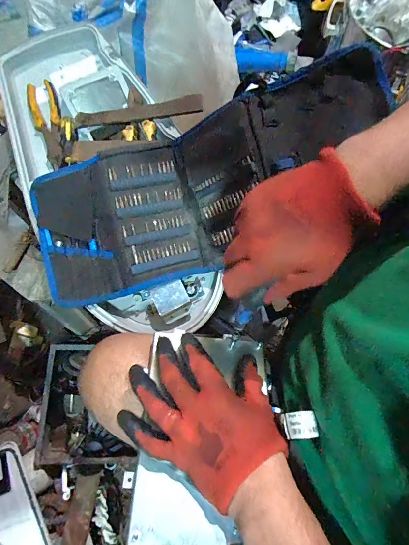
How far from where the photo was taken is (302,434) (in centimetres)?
25.5

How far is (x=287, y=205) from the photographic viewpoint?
22.4cm

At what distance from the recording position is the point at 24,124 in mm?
541

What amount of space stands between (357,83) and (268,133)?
113 mm

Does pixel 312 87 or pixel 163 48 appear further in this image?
pixel 163 48

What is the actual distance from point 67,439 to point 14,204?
53.5 centimetres

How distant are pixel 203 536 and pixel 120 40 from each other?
76.3cm

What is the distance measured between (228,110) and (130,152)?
16.2cm

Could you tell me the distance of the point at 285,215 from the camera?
0.723 ft

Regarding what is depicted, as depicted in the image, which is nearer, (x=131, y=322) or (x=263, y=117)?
(x=263, y=117)

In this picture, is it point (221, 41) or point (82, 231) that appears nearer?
point (82, 231)

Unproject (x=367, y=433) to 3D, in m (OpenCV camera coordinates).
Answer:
(0.120, 0.118, 0.222)

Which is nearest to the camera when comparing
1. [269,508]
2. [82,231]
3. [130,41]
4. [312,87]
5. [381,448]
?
[381,448]

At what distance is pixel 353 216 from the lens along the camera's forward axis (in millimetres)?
218

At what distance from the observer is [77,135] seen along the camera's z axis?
54.3 centimetres

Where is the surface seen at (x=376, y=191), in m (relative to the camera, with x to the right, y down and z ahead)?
(0.123, -0.058, 0.216)

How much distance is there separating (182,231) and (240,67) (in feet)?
2.585

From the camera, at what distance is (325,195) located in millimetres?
218

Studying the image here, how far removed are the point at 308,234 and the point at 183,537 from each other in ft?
0.920

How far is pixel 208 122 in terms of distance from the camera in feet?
1.419

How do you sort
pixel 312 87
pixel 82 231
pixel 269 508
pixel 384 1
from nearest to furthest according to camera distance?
pixel 269 508, pixel 312 87, pixel 82 231, pixel 384 1

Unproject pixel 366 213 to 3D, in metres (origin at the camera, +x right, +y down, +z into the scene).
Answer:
(0.117, -0.042, 0.217)

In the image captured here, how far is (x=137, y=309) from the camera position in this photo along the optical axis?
47.9 centimetres
